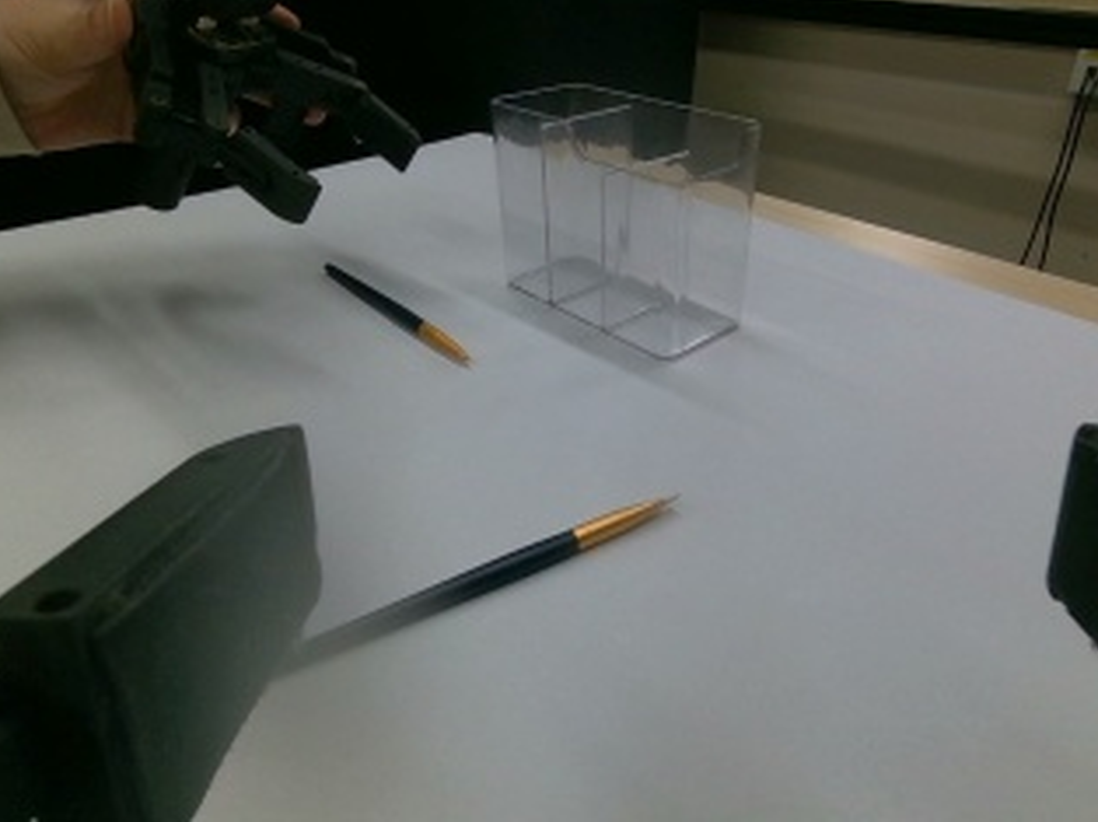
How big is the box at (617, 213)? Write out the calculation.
Real size ≈ 12.0 cm
Opposite edges: (607, 329), (628, 96)
Apparent size = √((628 − 607)² + (329 − 96)²) = 234 px
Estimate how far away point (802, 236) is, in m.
0.487
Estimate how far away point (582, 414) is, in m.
0.317
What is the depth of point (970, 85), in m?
1.381
